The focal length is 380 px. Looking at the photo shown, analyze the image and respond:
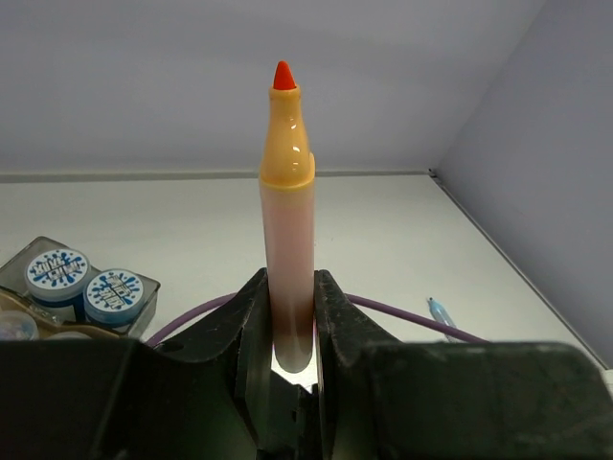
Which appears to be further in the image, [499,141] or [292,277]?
[499,141]

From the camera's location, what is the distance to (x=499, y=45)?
0.818 m

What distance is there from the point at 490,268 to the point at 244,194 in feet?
1.785

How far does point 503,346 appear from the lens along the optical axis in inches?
1.35

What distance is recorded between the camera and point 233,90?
660mm

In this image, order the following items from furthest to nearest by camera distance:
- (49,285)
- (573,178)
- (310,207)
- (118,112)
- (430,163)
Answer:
(430,163), (573,178), (118,112), (49,285), (310,207)

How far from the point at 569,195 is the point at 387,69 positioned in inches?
18.22

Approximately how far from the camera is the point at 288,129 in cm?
8.8

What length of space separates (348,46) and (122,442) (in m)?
0.753

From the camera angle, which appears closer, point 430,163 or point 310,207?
point 310,207

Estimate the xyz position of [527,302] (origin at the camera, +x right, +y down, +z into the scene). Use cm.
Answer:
(44.7, 13.7, 76.3)

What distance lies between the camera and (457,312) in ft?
2.222

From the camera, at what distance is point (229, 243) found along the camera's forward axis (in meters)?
0.621

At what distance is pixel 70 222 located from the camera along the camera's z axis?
0.552 meters

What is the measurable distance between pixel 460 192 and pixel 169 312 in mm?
816

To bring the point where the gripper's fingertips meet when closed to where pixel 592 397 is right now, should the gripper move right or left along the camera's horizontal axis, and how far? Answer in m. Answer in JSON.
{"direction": "right", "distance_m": 0.032}

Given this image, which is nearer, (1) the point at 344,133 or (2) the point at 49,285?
(2) the point at 49,285

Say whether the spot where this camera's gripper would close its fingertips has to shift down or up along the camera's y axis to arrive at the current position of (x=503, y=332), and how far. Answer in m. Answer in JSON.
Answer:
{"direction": "down", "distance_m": 0.160}

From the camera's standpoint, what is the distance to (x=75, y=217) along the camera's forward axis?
1.842ft

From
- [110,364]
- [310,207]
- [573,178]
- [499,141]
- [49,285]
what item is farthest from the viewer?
[499,141]

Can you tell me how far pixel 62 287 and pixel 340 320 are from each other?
0.419 m

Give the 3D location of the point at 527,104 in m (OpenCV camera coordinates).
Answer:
(0.490, -0.294, 0.834)

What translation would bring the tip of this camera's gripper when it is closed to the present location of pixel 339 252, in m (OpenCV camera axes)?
(0.061, 0.015, 0.540)

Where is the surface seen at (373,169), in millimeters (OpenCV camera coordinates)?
(165, -171, 967)

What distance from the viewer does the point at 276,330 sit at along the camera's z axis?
0.305ft

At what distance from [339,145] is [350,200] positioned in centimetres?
14.2

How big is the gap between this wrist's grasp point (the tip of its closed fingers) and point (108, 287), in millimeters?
354
